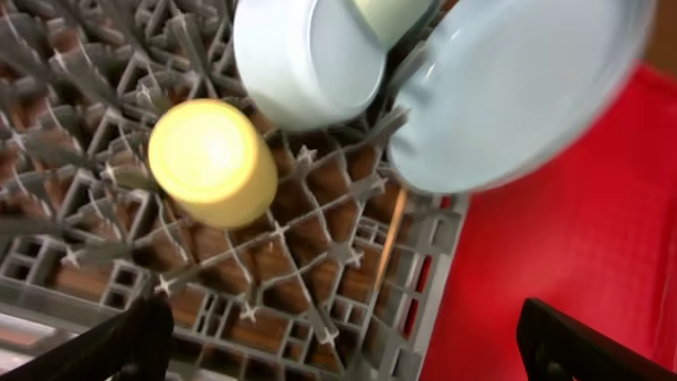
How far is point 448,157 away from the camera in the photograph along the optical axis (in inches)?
10.29

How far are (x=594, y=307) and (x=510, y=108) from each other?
0.893 feet

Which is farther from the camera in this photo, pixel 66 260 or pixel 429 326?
pixel 66 260

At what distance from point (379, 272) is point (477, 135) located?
5.68 inches

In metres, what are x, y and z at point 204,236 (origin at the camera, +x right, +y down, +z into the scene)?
(-0.111, 0.039, 0.301)

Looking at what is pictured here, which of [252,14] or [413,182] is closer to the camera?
[252,14]

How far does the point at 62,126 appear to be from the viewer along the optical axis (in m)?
0.26

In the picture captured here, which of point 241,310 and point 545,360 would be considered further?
point 241,310

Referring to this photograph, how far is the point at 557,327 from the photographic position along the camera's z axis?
0.08m

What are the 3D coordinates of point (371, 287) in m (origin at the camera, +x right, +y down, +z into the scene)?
(0.029, 0.086, 0.317)

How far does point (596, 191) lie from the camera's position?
0.38 m

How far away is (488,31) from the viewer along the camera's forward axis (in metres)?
0.27

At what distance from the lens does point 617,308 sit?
0.37 metres

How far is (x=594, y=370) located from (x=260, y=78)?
0.21 meters

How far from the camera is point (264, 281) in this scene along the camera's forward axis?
0.30 meters

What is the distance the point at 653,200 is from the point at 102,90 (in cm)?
54.4

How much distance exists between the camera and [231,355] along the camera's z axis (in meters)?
0.29

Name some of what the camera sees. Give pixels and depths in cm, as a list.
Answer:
- yellow cup (212, 162): 18.7 cm
